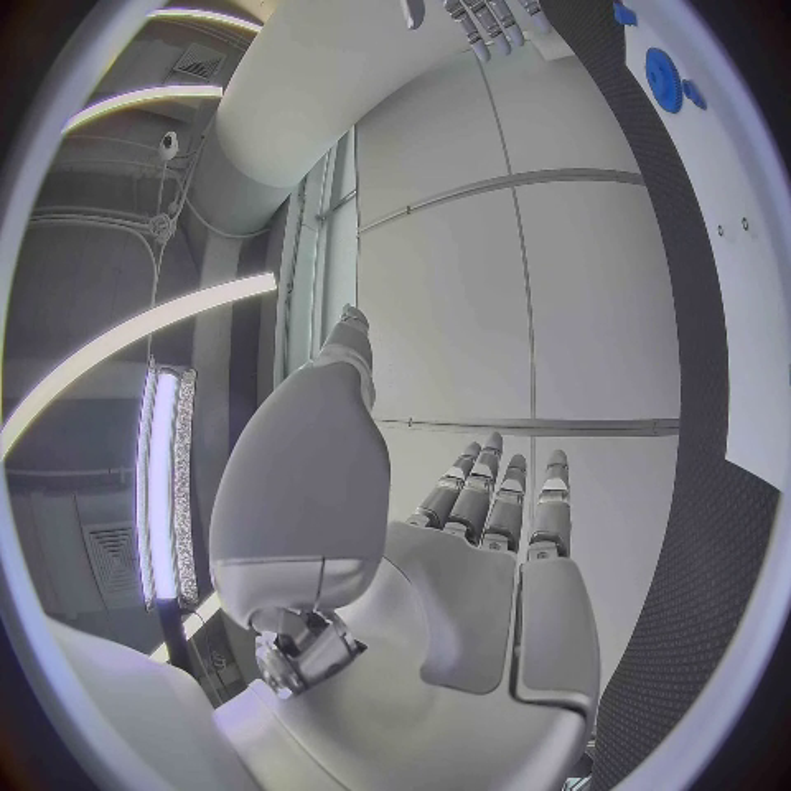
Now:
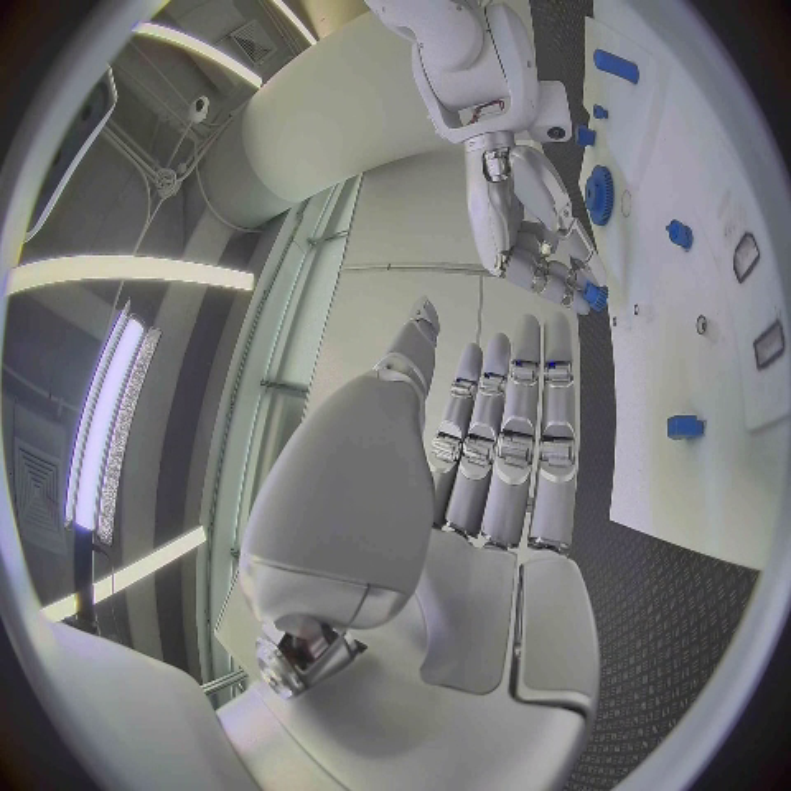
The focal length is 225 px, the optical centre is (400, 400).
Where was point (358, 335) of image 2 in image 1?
[394, 291]
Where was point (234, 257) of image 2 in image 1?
[250, 264]
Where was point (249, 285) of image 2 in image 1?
[272, 285]
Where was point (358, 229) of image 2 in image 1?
[366, 185]
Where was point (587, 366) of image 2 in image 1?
[677, 275]
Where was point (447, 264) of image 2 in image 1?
[470, 187]
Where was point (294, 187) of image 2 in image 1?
[286, 170]
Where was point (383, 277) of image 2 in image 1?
[405, 223]
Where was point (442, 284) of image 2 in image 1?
[470, 209]
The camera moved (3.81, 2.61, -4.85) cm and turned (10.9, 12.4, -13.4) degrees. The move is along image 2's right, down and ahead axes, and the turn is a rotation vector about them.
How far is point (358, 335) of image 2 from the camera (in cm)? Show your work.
In image 1: (394, 291)
Lens distortion: too large to triangulate
Depth by eye ≈ 123.5 cm
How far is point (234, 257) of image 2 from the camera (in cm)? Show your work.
In image 1: (250, 264)
Lens distortion: too large to triangulate
Depth by eye ≈ 137.4 cm
